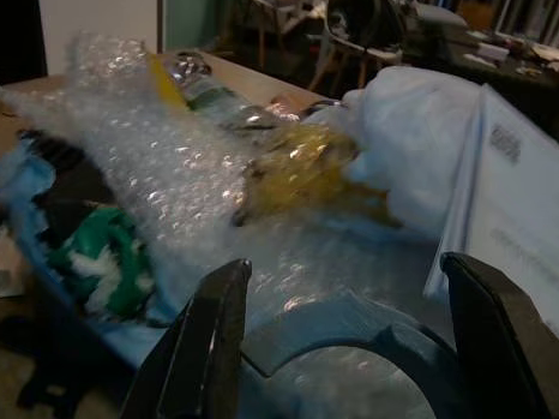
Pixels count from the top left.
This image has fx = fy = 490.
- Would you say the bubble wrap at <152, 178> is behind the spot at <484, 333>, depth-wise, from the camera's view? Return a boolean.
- True
